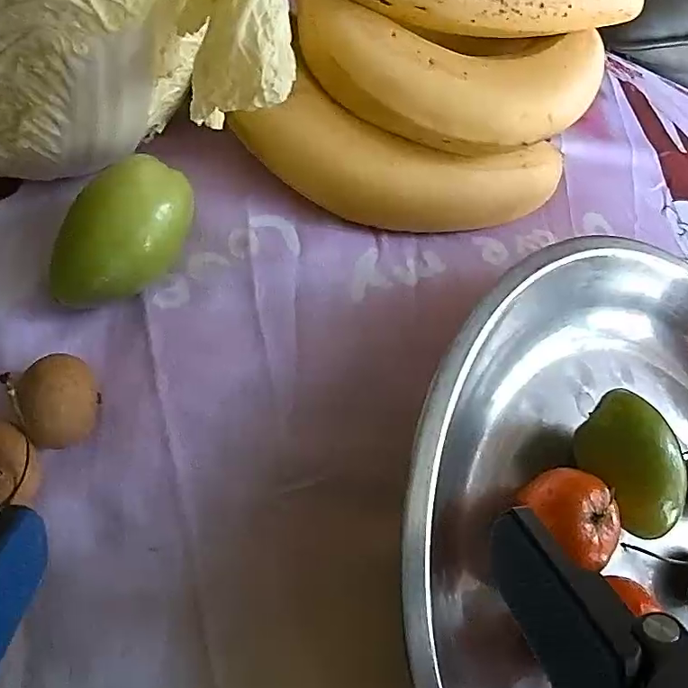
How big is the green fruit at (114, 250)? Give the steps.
Physical size ~ 5.0 cm
Endpoints: (87, 305), (159, 161)
Size in pixels = sqrt((159 - 87)**2 + (305 - 161)**2) = 161 px
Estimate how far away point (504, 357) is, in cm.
17.1
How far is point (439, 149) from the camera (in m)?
0.184
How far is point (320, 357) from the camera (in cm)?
17.7
